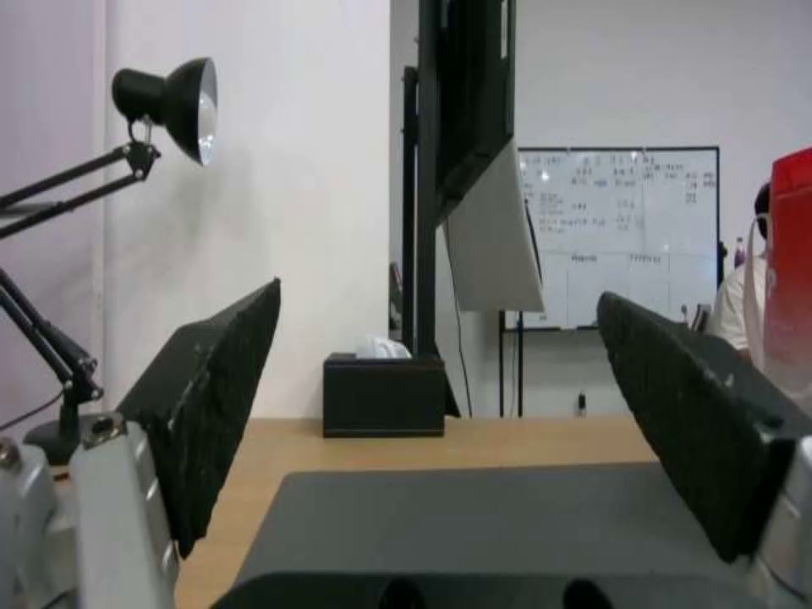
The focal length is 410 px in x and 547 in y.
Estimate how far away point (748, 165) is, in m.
2.937
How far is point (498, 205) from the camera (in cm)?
175.9
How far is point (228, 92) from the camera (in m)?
0.781
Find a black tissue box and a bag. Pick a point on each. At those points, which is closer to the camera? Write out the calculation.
Black tissue box: pixel (376, 398), depth ~ 66.7 cm
Bag: pixel (779, 339), depth ~ 39.6 cm
Comparison: 39.6 < 66.7
Closer to the camera: bag
